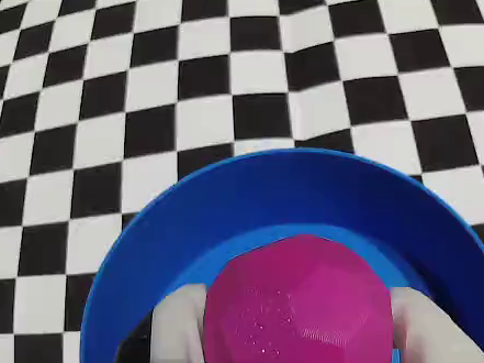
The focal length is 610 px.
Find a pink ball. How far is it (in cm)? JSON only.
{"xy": [300, 326], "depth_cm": 9.8}
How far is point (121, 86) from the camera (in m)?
0.216
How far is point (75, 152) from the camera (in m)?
0.203
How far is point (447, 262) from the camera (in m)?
0.158
